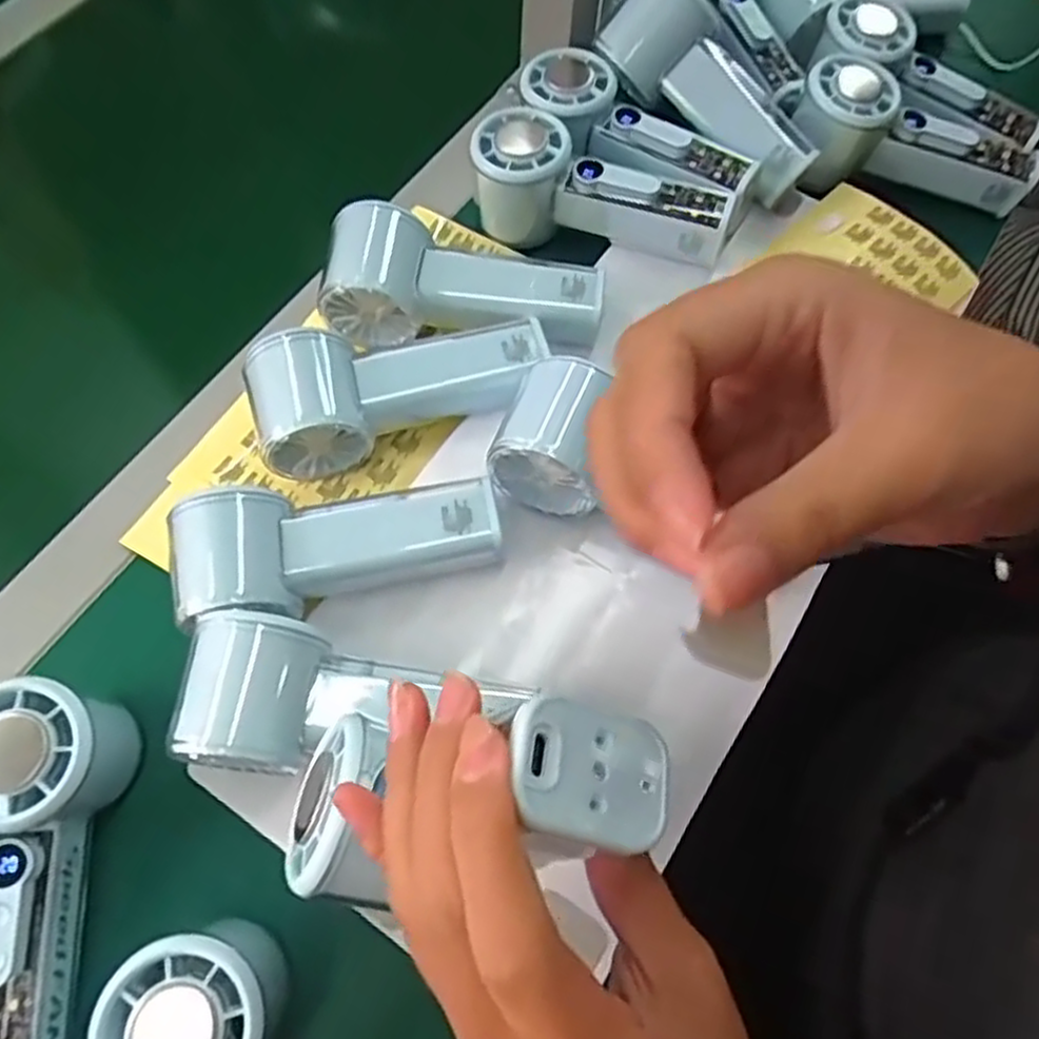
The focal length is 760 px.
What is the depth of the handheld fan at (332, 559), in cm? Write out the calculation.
Edges: (171, 563), (500, 525)
Actual size ≈ 15.7 cm
Size in pixels = √((500 − 171)² + (563 − 525)²) = 331 px
Depth = focal length × actual size / size in pixels = 760 × 15.7 / 331 = 36.0 cm
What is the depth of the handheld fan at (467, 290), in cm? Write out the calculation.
Edges: (323, 270), (600, 324)
Actual size ≈ 15.5 cm
Size in pixels = √((600 − 323)² + (324 − 270)²) = 282 px
Depth = focal length × actual size / size in pixels = 760 × 15.5 / 282 = 41.8 cm
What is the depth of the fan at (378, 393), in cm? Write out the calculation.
Edges: (254, 416), (549, 348)
Actual size ≈ 15.6 cm
Size in pixels = √((549 − 254)² + (416 − 348)²) = 303 px
Depth = focal length × actual size / size in pixels = 760 × 15.6 / 303 = 39.1 cm
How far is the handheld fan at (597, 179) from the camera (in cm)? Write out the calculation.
Edges: (470, 144), (753, 176)
Actual size ≈ 16.6 cm
Size in pixels = √((753 − 470)² + (176 − 144)²) = 285 px
Depth = focal length × actual size / size in pixels = 760 × 16.6 / 285 = 44.3 cm
